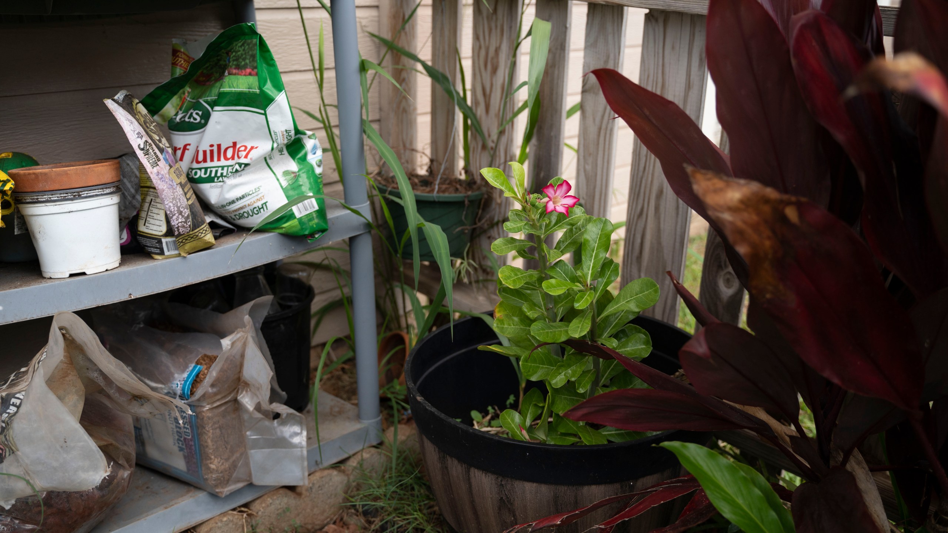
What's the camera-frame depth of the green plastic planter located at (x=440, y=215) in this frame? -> 2.02 m.
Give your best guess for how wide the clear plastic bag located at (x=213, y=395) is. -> 0.34 m.
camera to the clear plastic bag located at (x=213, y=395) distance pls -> 1.63 m.
